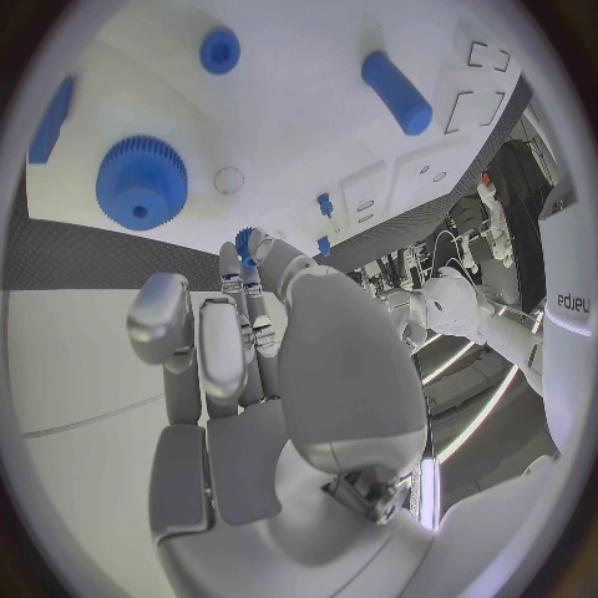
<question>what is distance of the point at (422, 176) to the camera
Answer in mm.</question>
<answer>Close to 161 millimeters.</answer>
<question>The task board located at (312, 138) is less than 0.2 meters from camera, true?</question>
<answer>yes</answer>
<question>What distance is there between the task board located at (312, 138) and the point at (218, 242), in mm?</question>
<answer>About 137 millimeters, straight-line.</answer>
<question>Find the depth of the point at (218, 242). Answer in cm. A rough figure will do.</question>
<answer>About 18 centimeters from the camera.</answer>
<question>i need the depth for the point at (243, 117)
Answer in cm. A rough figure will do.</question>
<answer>I'd say 7 centimeters.</answer>
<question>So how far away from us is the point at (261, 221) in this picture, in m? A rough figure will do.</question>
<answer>Its depth is about 0.18 meters.</answer>
